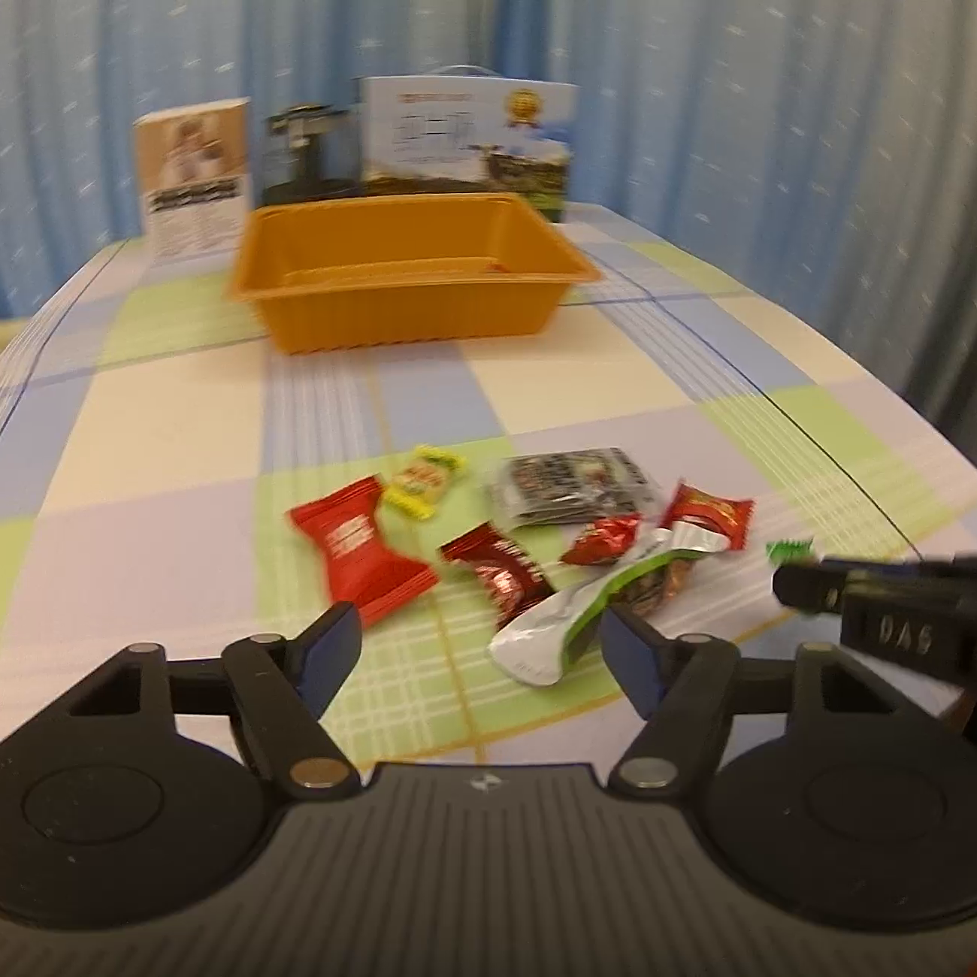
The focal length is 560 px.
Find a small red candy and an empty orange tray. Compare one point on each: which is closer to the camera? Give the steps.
Small red candy: pixel (603, 538), depth ≈ 25.7 cm
Empty orange tray: pixel (409, 309), depth ≈ 39.3 cm
Depths: 25.7 < 39.3
Answer: small red candy
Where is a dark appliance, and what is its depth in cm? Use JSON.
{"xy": [308, 147], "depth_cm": 57.1}
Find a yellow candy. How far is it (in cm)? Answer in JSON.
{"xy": [421, 479], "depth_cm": 28.9}
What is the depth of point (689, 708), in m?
0.073
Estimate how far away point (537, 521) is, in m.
0.277
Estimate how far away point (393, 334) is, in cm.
41.1
